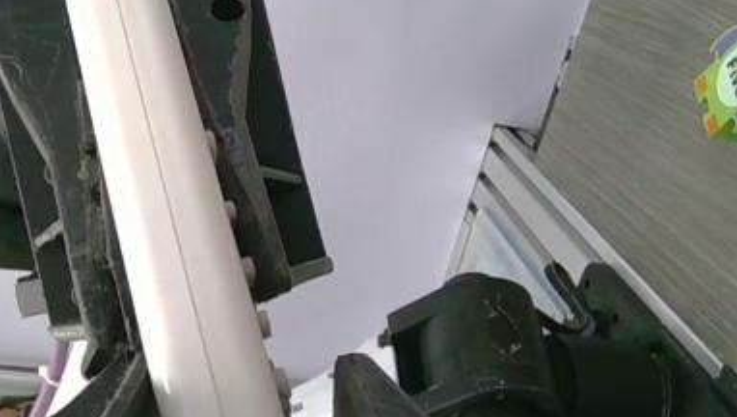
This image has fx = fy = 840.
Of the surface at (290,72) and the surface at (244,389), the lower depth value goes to the surface at (244,389).
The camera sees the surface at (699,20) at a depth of 495 millimeters.
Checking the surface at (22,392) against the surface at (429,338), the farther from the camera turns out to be the surface at (22,392).
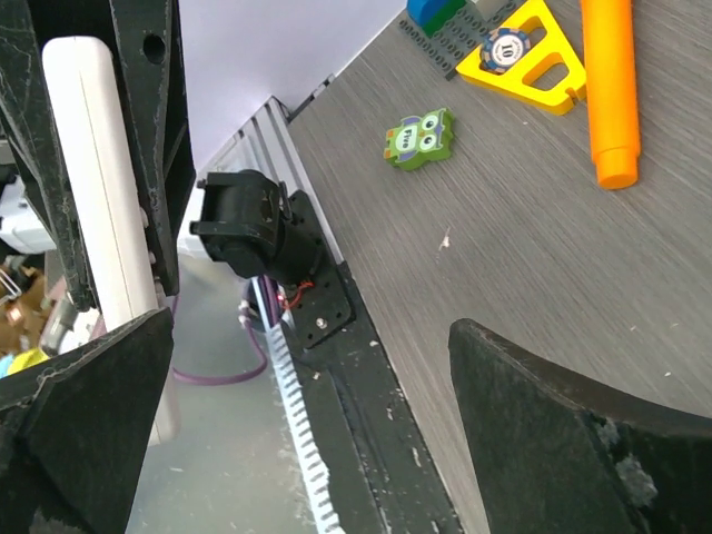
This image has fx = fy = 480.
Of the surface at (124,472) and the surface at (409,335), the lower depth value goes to the surface at (124,472).
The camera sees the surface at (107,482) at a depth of 101 millimeters.
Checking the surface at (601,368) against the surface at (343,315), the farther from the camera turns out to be the surface at (343,315).
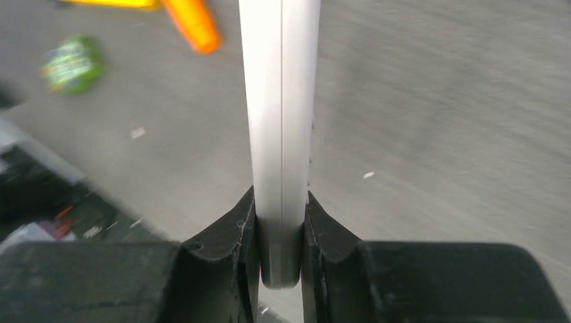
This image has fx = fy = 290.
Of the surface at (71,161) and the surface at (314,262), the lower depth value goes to the surface at (314,262).
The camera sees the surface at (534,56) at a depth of 236 millimeters.
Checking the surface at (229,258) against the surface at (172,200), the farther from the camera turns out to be the surface at (172,200).
